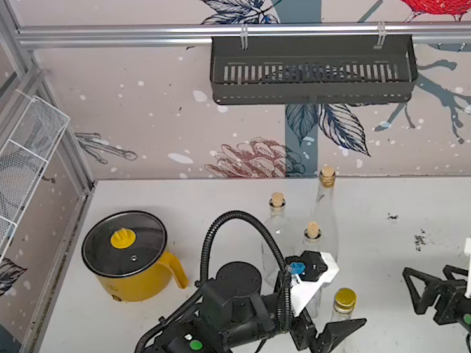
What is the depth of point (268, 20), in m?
0.958
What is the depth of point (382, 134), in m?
1.181
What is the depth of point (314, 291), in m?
0.602
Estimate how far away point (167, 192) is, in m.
1.226
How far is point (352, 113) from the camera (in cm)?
113.0
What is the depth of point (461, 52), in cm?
100.7
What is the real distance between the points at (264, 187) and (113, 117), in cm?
41.8
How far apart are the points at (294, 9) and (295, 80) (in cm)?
16.6
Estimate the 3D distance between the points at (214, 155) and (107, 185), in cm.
30.4
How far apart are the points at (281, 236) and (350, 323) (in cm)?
28.2
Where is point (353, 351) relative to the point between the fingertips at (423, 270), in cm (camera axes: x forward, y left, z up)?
2.6, 11.7, -14.6
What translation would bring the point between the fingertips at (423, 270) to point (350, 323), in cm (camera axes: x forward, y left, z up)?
-15.7, 14.9, -5.5
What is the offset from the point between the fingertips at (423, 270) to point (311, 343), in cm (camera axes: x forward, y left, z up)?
-14.6, 20.1, -8.5
